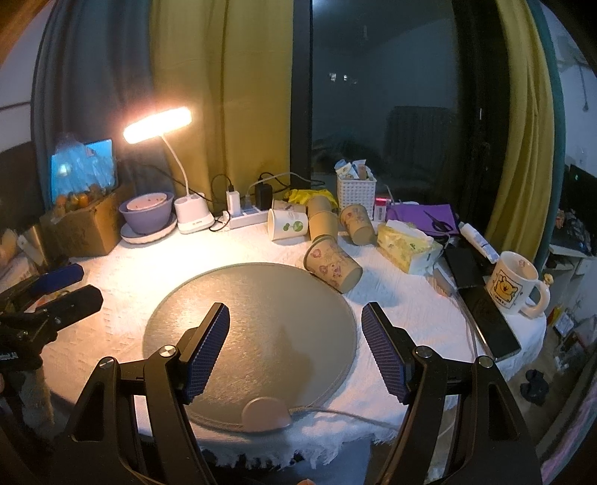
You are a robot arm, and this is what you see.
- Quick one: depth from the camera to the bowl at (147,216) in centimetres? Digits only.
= 49.1
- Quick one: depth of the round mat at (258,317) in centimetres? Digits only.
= 32.7
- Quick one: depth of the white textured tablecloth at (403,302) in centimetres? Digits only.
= 34.1
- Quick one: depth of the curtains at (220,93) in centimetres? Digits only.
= 48.4
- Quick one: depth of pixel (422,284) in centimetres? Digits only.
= 37.3
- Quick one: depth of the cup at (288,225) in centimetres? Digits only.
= 50.5
